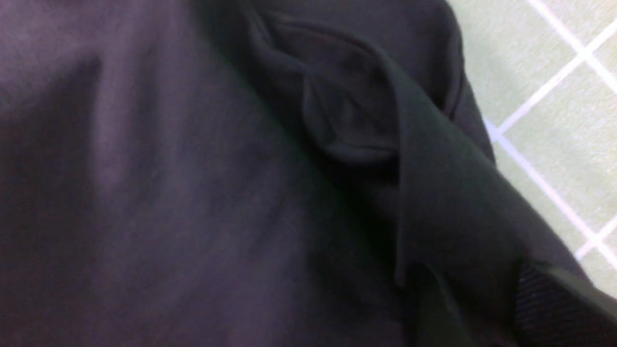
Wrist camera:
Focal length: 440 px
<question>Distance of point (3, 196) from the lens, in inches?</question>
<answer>5.4 in</answer>
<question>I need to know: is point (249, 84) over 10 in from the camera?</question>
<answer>nope</answer>
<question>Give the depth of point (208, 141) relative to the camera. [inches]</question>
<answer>5.3 in</answer>
